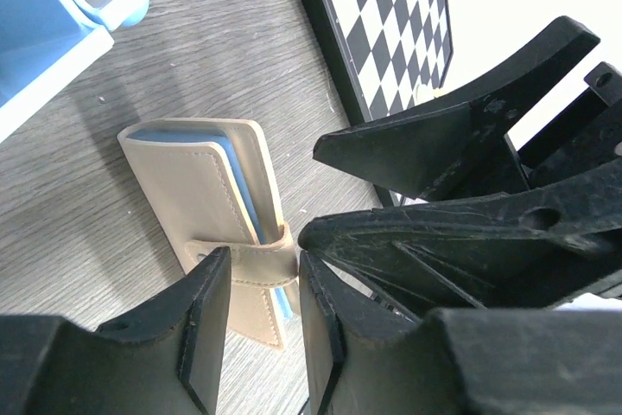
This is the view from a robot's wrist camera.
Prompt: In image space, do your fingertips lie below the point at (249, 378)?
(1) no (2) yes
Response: (1)

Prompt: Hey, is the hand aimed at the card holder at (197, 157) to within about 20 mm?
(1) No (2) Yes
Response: (1)

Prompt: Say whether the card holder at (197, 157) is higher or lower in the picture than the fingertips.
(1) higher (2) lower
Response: (1)

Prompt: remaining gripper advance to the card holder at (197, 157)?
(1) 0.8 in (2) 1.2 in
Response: (1)

